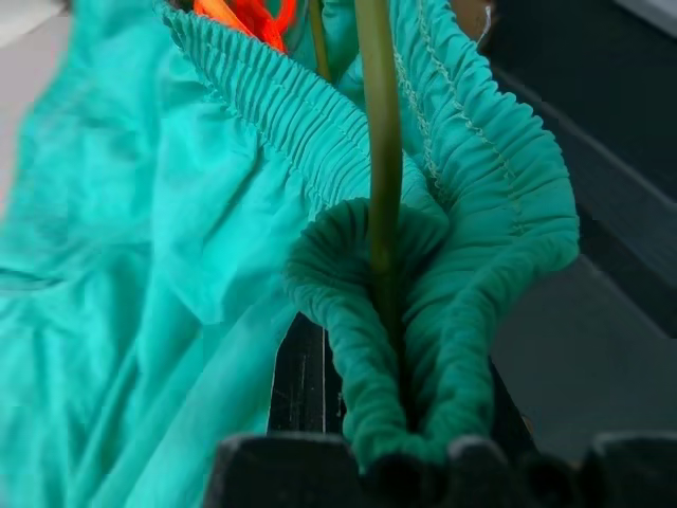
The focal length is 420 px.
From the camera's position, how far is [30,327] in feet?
0.71

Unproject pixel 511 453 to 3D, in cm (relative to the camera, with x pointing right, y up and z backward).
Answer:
(3.1, -3.6, -7.4)

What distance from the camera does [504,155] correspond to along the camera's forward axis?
8.7 centimetres

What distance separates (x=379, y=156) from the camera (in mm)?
67

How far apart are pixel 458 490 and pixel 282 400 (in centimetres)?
3.1

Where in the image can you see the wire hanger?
[381, 160]

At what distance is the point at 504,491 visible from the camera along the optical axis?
0.171 ft

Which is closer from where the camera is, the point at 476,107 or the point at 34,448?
the point at 476,107

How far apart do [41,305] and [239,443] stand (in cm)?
22.2

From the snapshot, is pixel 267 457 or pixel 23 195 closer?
pixel 267 457

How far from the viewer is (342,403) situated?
7.2cm

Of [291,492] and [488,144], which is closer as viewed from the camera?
[291,492]

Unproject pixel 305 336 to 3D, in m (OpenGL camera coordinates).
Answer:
(-0.006, -0.014, -0.072)

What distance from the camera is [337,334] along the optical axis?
7.1 centimetres

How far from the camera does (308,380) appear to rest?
0.07 m

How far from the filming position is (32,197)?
0.25 m

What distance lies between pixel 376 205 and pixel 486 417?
44 millimetres

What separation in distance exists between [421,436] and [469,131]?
0.209ft
